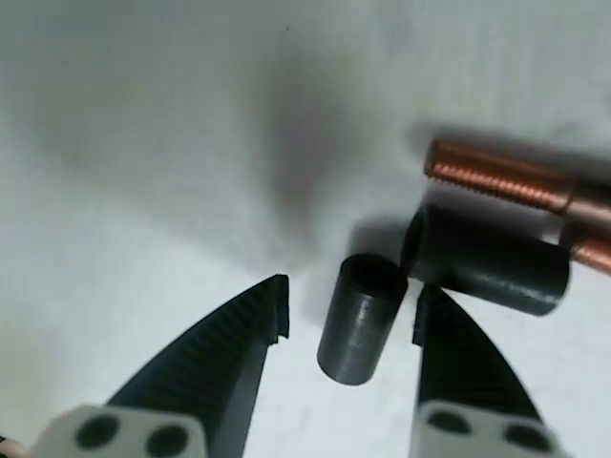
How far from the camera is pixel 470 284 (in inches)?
3.88

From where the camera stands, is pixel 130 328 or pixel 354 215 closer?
pixel 354 215

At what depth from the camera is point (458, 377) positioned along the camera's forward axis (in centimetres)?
8.9

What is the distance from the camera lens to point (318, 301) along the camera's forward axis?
13.0 cm

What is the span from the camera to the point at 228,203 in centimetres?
11.7

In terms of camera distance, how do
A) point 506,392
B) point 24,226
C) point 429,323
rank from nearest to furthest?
point 506,392
point 429,323
point 24,226

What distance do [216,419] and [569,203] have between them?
84 mm

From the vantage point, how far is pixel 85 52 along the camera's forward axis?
4.03 inches

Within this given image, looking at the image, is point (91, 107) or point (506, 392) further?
point (91, 107)

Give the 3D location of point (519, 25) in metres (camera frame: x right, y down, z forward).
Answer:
(0.041, -0.041, 0.087)

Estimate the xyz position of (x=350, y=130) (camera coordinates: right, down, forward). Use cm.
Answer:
(0.9, -2.4, 10.2)

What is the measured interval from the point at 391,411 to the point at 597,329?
0.226 ft

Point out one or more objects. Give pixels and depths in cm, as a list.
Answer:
- threaded bolt (496, 176): 9.4 cm
- dark sleeve (362, 320): 10.8 cm

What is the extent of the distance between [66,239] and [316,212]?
7.8cm

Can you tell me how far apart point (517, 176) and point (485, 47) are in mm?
28

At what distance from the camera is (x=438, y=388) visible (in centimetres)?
8.6

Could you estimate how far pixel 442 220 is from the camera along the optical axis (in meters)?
0.098

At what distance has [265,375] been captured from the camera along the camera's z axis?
149mm
